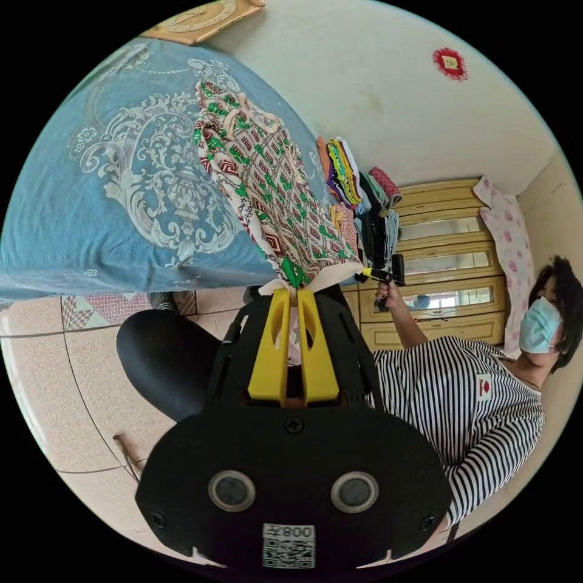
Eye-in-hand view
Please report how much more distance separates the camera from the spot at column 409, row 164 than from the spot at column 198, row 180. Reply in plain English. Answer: The spot at column 409, row 164 is more remote from the camera than the spot at column 198, row 180 by 0.914 m.
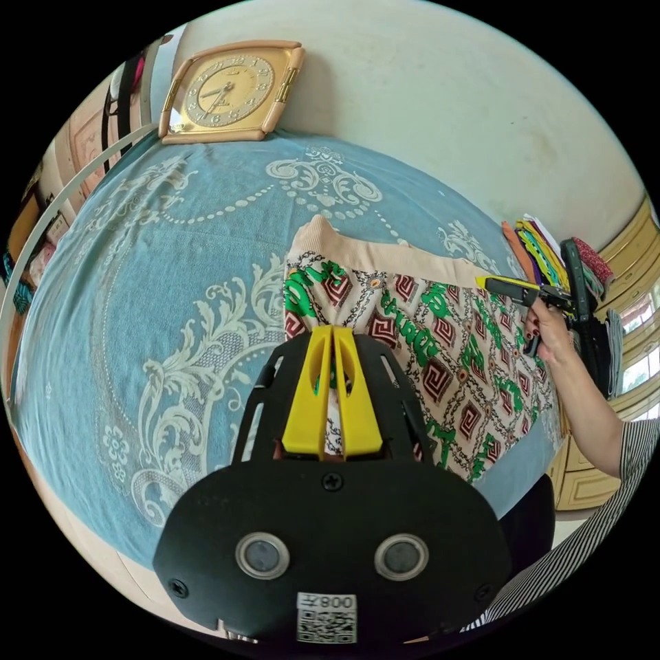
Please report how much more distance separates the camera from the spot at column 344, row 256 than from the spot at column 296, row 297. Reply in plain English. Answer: The spot at column 344, row 256 is more remote from the camera than the spot at column 296, row 297 by 0.046 m.
